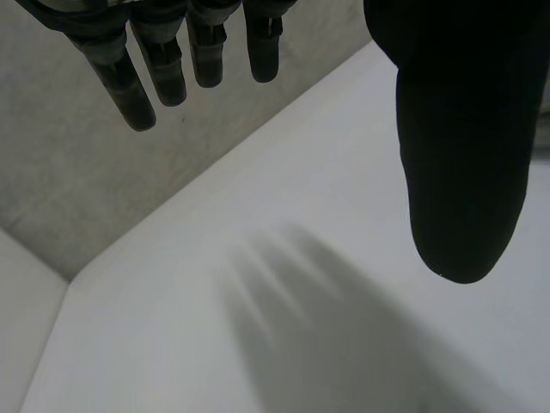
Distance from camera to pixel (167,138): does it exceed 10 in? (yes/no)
yes
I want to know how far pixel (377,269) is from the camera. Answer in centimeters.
approximately 21.8 cm
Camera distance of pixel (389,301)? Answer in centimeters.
approximately 19.4 cm
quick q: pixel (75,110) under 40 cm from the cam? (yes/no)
no
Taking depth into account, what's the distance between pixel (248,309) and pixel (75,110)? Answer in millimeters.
approximately 510 mm
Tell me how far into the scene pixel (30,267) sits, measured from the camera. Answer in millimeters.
approximately 559 mm
